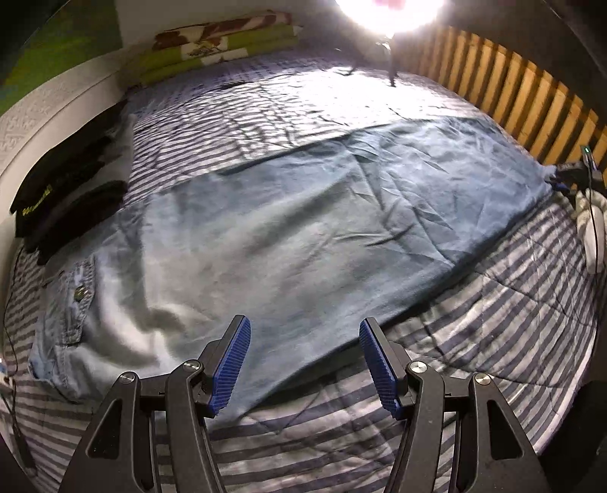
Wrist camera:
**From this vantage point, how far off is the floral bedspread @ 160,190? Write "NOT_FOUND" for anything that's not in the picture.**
NOT_FOUND

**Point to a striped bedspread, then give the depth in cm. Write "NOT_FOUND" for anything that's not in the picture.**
493,322, 16.1cm

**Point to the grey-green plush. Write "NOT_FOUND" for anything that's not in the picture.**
NOT_FOUND

